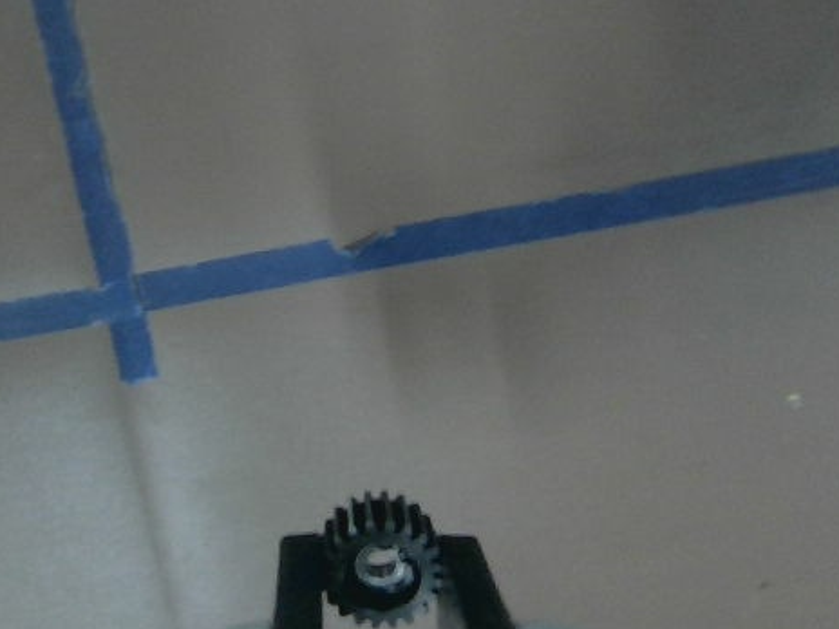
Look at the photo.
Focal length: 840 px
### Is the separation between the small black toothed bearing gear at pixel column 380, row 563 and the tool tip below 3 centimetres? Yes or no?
yes

